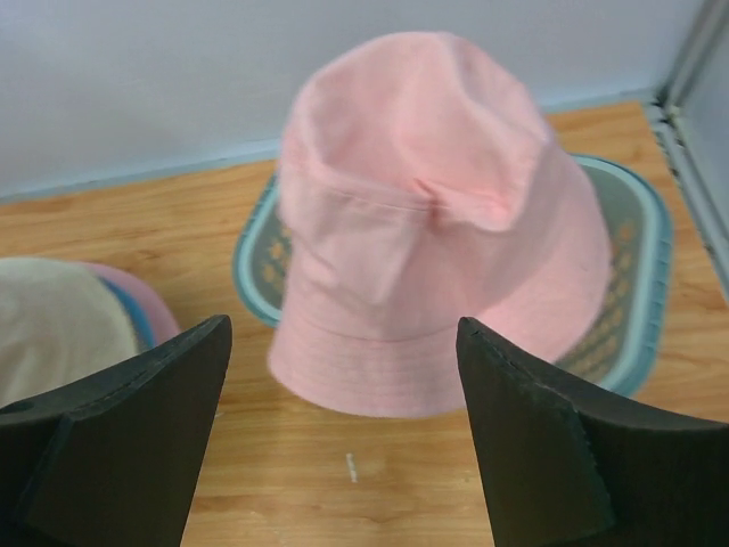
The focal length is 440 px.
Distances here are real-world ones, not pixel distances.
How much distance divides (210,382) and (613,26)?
58.4 centimetres

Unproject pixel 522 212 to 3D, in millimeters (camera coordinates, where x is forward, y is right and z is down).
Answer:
(221, 81, -29)

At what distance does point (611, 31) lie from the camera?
0.50m

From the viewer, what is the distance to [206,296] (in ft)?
1.80

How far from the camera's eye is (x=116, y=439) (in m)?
0.08

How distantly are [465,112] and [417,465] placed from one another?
0.33 meters

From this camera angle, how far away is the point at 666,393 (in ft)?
1.31

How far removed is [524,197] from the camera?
0.22m

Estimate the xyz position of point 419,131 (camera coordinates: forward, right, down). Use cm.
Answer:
(23.5, 3.1, -7.4)

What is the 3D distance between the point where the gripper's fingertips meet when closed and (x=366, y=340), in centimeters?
10.1

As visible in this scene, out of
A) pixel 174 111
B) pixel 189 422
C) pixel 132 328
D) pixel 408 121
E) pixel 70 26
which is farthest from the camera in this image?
pixel 174 111

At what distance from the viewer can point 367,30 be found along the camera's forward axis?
497 mm

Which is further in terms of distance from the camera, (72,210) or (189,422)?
(72,210)

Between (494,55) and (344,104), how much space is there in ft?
1.23

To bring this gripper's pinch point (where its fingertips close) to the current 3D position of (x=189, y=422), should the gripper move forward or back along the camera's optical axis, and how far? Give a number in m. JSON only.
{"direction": "back", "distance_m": 0.034}

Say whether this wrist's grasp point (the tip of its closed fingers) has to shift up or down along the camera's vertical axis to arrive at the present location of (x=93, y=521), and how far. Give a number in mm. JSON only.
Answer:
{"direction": "down", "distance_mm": 24}

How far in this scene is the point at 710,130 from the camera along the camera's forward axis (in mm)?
509

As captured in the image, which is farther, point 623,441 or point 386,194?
point 386,194

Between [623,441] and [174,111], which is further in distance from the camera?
[174,111]

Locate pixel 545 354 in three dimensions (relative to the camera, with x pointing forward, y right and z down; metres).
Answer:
(0.270, 0.112, 0.052)

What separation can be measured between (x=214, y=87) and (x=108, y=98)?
14.2cm

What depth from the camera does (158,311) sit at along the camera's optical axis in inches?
16.63

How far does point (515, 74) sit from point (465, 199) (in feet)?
1.33

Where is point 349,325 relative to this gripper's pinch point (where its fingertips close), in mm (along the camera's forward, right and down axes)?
(95, 0, 11)

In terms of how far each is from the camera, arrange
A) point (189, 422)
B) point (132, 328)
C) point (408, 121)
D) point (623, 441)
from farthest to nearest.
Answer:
point (132, 328), point (408, 121), point (189, 422), point (623, 441)

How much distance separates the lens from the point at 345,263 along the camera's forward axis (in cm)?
22.7

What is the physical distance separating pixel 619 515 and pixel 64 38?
64.5cm
